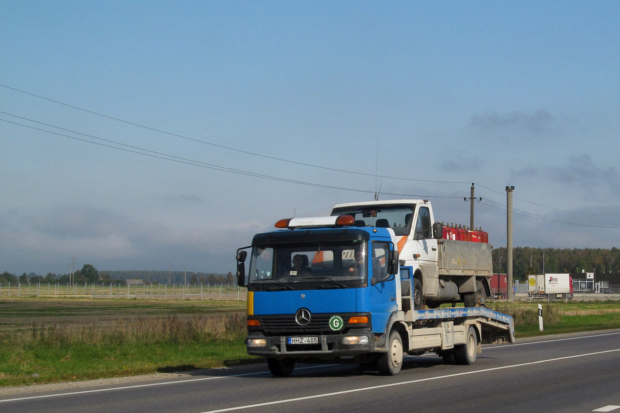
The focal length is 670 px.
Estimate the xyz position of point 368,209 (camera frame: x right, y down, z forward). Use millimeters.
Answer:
(1320, 76, 15250)

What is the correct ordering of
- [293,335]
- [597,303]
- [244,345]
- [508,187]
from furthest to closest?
[597,303]
[508,187]
[244,345]
[293,335]

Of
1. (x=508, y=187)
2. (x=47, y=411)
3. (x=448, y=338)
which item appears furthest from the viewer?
(x=508, y=187)

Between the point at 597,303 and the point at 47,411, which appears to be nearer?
the point at 47,411

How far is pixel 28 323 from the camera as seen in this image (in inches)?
1371

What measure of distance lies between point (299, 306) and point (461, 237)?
7.20m

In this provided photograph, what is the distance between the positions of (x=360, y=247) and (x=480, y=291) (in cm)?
775

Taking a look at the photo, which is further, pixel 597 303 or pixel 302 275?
pixel 597 303

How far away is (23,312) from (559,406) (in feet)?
155

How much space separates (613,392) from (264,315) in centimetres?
589

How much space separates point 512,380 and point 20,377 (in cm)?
962

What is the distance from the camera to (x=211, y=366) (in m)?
16.2

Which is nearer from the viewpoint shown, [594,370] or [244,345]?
[594,370]

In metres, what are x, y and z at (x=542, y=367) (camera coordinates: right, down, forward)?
(4.94, 3.42, 14.28)

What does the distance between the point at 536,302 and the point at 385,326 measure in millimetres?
71577

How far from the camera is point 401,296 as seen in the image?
42.7ft

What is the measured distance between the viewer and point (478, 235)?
61.4 ft

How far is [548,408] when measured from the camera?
892 centimetres

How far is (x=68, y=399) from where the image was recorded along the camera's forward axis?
1056 cm

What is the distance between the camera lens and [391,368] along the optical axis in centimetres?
1261

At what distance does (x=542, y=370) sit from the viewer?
44.8ft

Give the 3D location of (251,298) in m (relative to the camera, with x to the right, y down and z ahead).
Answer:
(-1.08, 1.70, 12.38)

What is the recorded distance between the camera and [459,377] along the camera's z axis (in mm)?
12625
